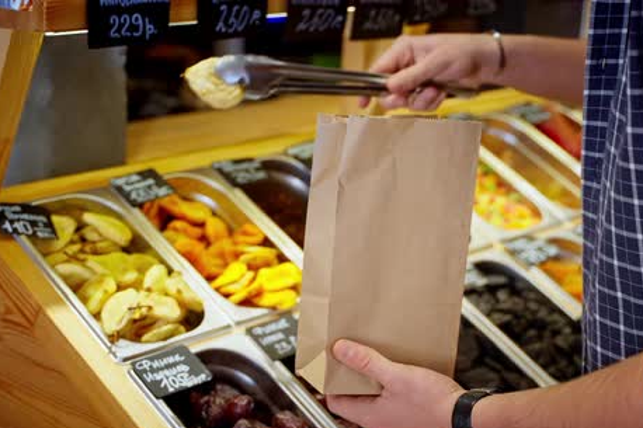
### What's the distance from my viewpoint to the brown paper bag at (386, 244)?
About 41.9 inches.

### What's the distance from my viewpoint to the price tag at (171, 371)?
About 49.8 inches.

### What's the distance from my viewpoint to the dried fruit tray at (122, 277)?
About 54.4 inches.

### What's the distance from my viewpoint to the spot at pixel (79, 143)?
About 59.5 inches.

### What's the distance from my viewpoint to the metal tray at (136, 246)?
About 57.3 inches.

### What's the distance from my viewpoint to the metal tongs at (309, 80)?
About 50.4 inches.

